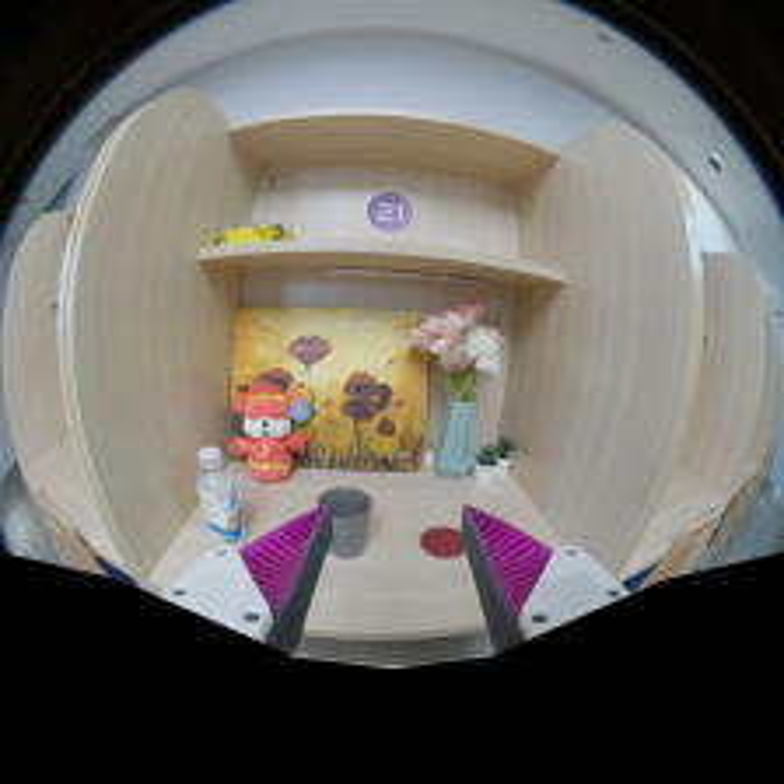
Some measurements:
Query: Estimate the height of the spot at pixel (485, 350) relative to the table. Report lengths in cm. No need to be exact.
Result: 33 cm.
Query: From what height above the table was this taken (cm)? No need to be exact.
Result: 39 cm.
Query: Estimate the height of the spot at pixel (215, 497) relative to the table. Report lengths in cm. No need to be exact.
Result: 12 cm.
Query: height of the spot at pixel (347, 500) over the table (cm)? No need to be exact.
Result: 8 cm.
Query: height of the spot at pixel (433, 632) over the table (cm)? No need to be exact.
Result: 0 cm.
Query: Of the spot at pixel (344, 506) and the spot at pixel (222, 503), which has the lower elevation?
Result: The spot at pixel (344, 506).
